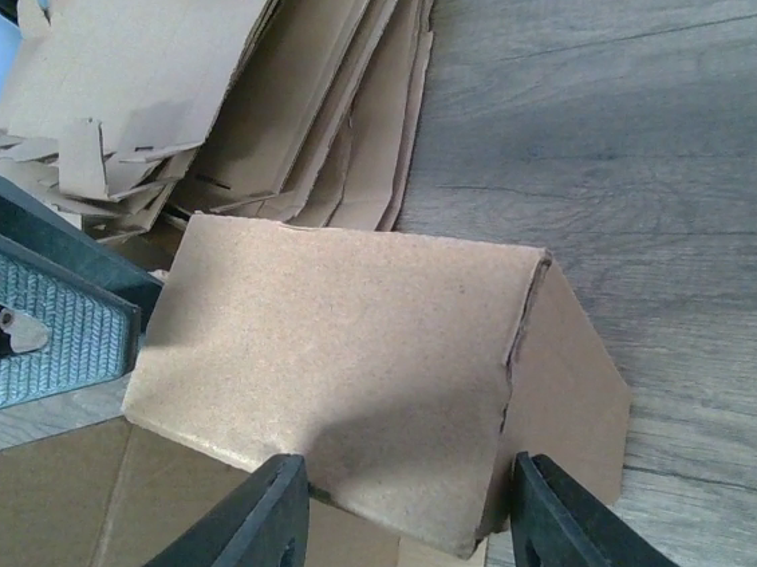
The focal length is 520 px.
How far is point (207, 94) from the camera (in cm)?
34.0
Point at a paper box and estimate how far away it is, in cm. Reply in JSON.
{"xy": [401, 359], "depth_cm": 9.2}
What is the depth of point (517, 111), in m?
0.311
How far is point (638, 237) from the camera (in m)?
0.259
